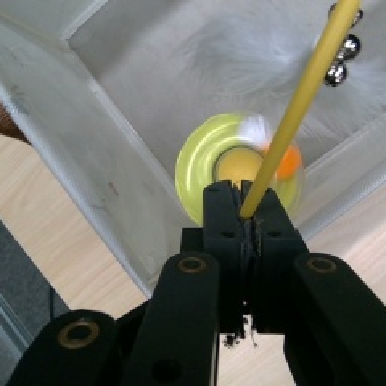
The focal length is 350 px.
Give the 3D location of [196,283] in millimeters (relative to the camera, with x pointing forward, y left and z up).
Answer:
(69, -1, -18)

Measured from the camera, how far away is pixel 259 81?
342mm

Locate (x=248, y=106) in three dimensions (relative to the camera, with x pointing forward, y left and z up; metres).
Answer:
(0.346, -0.056, 0.086)

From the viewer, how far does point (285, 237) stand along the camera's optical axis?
85 mm

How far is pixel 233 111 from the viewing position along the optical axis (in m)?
0.349

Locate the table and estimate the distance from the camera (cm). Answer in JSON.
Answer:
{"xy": [24, 203], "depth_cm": 40.2}

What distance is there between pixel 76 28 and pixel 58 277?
0.273m

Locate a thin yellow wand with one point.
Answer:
(295, 110)

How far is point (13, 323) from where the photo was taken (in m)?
1.133

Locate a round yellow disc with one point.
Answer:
[206,164]

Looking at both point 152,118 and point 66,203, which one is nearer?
point 152,118

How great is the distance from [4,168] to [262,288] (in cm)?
39.8

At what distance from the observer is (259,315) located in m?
0.086

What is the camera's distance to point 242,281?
0.089 meters

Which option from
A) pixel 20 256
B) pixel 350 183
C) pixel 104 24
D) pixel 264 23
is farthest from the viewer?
pixel 20 256

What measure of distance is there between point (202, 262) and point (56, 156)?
13.4 centimetres

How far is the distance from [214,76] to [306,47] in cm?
9.2

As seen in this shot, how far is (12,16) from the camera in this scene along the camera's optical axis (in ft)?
0.945

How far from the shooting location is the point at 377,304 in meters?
0.060

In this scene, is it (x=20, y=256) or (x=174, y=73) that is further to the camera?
(x=20, y=256)
